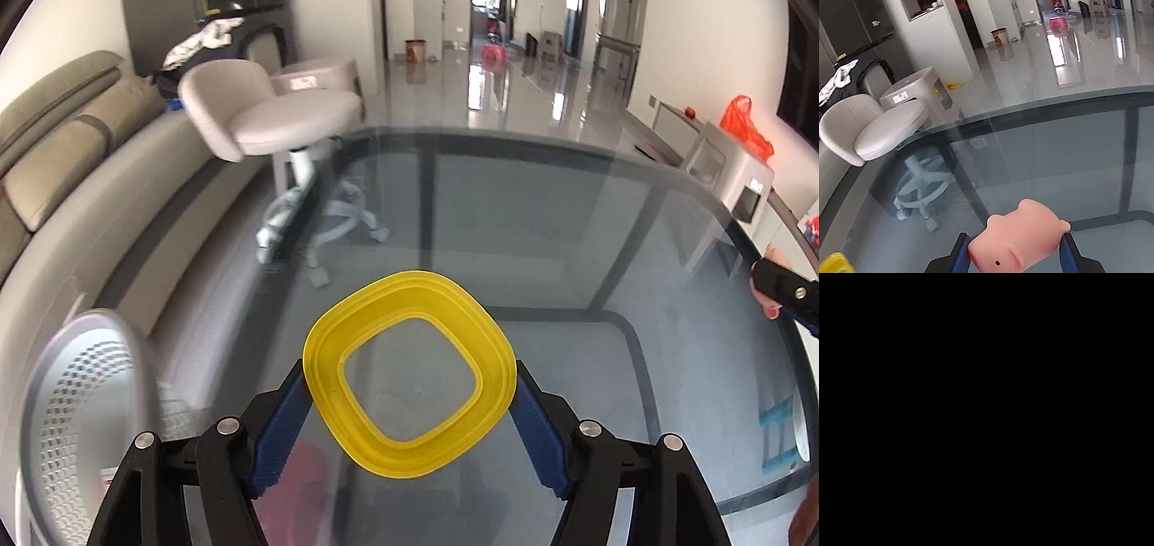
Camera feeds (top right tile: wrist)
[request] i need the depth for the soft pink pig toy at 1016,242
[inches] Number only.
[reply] 3.6
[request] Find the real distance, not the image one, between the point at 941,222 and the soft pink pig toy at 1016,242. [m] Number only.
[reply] 0.239
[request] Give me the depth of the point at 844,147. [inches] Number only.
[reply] 27.3
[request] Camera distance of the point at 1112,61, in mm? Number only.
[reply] 1957
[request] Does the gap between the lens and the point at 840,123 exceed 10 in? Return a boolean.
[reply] true
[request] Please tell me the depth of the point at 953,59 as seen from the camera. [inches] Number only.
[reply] 87.8
